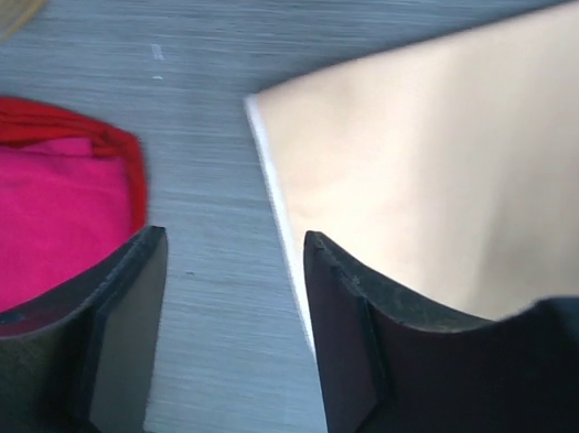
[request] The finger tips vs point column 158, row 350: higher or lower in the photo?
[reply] higher
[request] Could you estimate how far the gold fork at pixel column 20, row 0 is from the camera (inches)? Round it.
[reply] 12 in
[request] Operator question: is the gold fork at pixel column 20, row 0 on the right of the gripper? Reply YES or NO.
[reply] NO
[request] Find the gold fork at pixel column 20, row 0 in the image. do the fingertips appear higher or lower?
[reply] lower
